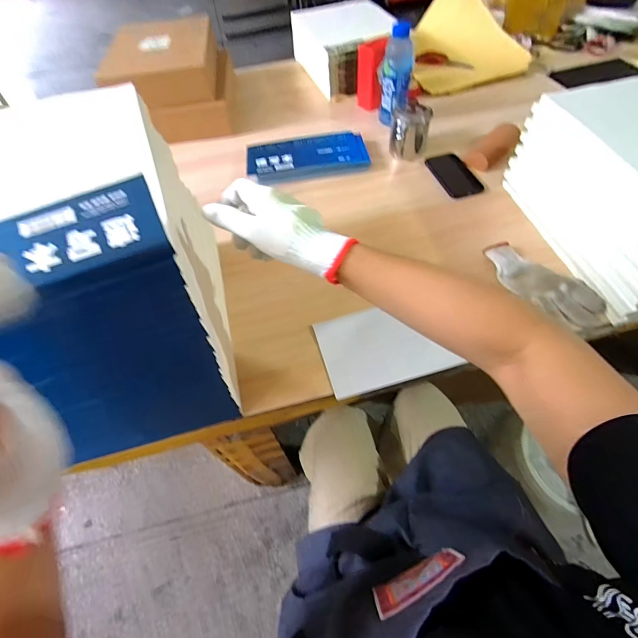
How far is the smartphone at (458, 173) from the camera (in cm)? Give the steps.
Edges: (425, 159), (484, 190)
Actual span parallel to the image plane ≈ 15.0 cm
Apparent span = sqrt((484 - 425)^2 + (190 - 159)^2) = 67 px
Focal length ≈ 350 px
Distance from the camera = focal length * actual span / apparent span = 350 * 15.0 / 67 = 78.4 cm
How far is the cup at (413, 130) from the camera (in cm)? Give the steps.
Edges: (416, 100), (402, 159)
Actual span parallel to the image plane ≈ 14.1 cm
Apparent span = sqrt((416 - 402)^2 + (159 - 100)^2) = 61 px
Distance from the camera = focal length * actual span / apparent span = 350 * 14.1 / 61 = 80.9 cm
